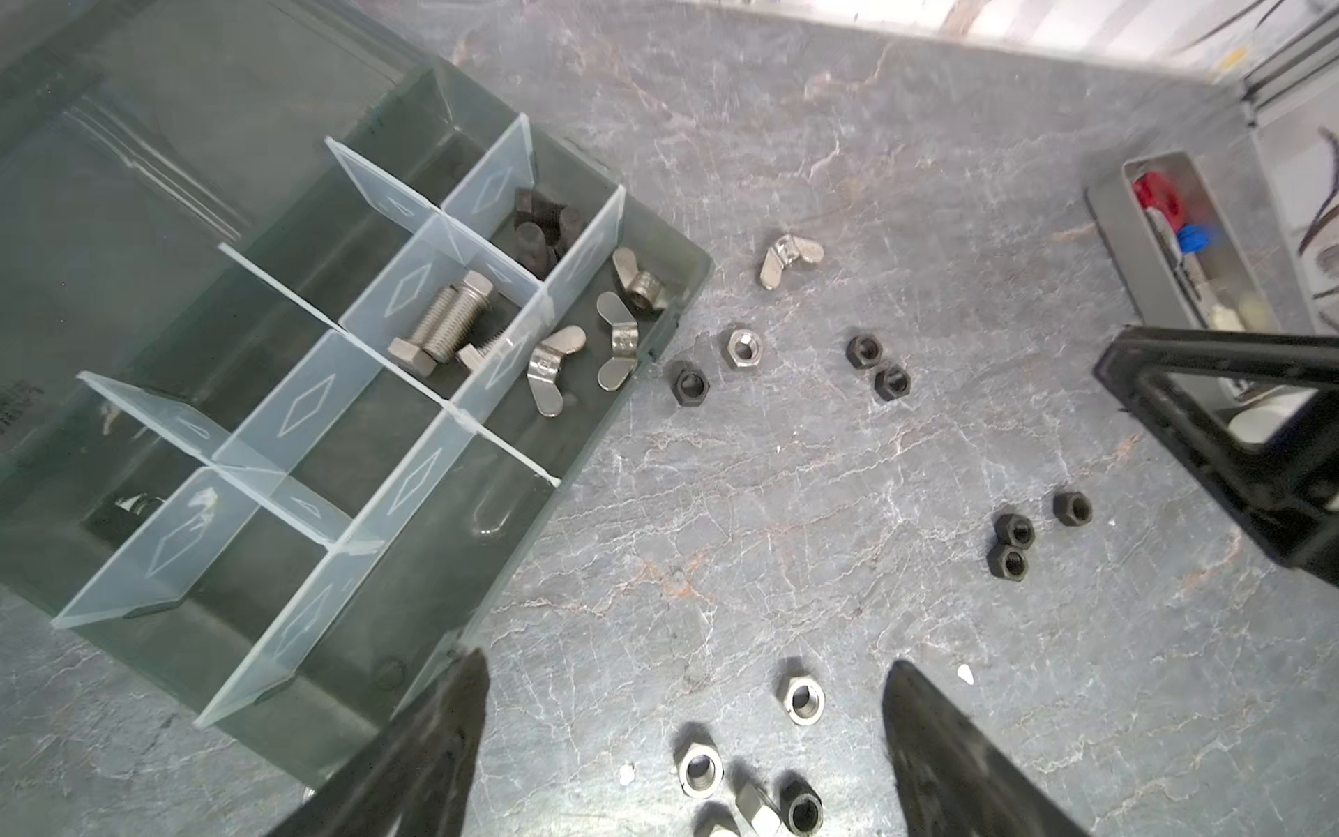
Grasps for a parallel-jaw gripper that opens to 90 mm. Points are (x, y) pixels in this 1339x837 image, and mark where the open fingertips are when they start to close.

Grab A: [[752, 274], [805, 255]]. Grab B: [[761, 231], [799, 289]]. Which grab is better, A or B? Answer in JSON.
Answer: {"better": "B", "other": "finger_hits_object"}

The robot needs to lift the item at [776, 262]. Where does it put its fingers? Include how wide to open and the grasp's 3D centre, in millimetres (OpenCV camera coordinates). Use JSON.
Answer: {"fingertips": [[766, 235], [797, 283]], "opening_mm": 39, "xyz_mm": [69, -102, 333]}

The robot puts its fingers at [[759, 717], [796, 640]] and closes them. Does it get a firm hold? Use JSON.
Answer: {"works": false, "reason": "slips"}

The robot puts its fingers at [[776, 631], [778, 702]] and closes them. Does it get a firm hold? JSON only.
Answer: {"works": false, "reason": "finger_hits_object"}

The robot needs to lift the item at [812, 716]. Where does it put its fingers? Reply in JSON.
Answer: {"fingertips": [[778, 734], [817, 659]]}

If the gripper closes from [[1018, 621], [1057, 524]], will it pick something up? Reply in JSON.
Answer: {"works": false, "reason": "misses"}

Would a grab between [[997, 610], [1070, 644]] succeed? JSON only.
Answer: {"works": false, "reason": "misses"}

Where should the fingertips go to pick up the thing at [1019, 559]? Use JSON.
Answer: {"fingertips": [[980, 532], [1031, 561]]}

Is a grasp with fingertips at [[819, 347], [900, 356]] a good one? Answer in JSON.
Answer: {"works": true}

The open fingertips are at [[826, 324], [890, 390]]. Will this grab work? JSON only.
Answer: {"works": false, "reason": "blocked"}

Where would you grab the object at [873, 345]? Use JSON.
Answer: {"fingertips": [[835, 383], [885, 326]]}

